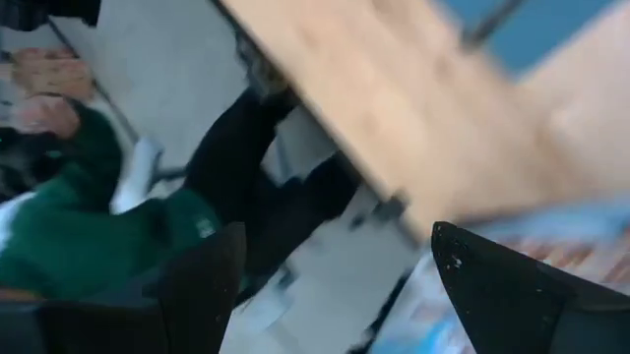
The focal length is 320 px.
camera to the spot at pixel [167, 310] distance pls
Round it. Around 6 centimetres.
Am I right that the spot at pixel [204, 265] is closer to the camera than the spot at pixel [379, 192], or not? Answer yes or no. Yes
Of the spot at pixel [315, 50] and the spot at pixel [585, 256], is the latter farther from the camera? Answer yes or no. No
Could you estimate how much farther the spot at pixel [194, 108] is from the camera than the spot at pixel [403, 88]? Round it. Looks like 153 centimetres.
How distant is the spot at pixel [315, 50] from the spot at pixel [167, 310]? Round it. 42 centimetres
